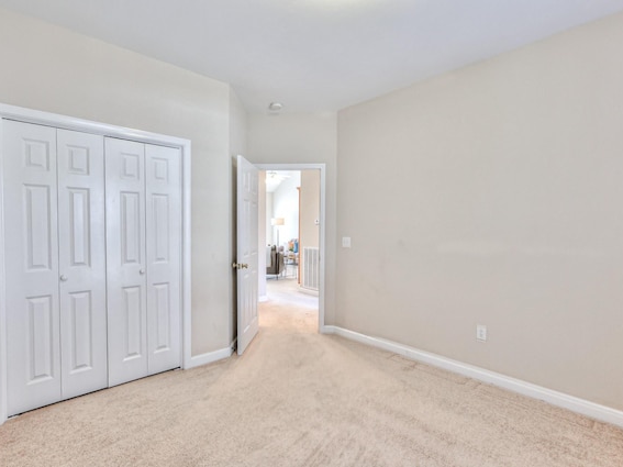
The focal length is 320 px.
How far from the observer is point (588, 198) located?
224 cm

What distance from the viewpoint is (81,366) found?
2366mm

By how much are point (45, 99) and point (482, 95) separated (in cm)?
335

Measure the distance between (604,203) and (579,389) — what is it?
51.3 inches

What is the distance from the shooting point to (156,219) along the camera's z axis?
8.97 ft

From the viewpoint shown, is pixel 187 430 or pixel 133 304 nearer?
pixel 187 430

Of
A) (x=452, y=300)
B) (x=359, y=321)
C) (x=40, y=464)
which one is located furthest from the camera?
(x=359, y=321)

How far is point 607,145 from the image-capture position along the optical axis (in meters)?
2.16

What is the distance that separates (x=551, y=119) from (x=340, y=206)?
212 cm

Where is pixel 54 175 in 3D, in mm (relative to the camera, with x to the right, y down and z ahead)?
(-1836, -415, 2231)

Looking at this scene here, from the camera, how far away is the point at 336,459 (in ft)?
5.75

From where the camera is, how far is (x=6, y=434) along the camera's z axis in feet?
6.28

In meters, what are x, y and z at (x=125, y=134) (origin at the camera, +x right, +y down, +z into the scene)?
(-1.49, -0.79, 2.52)

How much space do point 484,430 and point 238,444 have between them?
5.04 feet

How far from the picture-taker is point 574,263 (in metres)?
2.30

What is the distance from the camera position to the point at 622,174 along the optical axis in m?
2.12

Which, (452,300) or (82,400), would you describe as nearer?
(82,400)

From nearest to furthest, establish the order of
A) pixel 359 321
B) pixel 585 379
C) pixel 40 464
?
pixel 40 464, pixel 585 379, pixel 359 321

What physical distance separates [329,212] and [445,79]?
182 cm

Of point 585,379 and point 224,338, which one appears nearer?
point 585,379

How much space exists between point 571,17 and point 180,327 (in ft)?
12.4

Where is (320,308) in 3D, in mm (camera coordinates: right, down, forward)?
(106, 935, 3977)

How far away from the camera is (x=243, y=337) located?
126 inches
